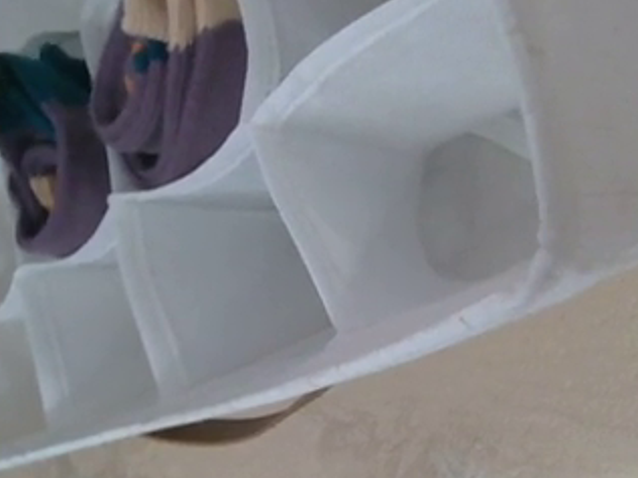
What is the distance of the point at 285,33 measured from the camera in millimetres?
217

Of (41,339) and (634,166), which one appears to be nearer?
(634,166)

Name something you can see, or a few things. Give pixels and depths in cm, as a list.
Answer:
- desk (552,458): 25.0 cm
- socks (170,91): 22.8 cm
- organizer (592,33): 15.4 cm

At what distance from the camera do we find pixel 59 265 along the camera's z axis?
314 mm

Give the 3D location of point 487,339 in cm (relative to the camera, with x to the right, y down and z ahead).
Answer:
(5.8, 3.5, 26.8)

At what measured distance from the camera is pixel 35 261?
31.2 cm

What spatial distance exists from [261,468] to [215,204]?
14.2cm

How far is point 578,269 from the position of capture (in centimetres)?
13.6

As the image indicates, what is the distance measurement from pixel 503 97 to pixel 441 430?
0.395 feet

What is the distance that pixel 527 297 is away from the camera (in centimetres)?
13.8

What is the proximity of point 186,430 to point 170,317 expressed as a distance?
6.08 inches

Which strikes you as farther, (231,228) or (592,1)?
(231,228)

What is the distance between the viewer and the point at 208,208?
0.906 feet

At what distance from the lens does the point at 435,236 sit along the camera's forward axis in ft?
0.927

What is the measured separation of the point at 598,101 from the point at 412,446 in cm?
17.9

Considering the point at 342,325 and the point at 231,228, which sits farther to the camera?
the point at 231,228

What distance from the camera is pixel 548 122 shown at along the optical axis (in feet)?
0.444

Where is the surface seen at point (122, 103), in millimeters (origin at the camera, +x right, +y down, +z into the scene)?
(-59, -40, 251)
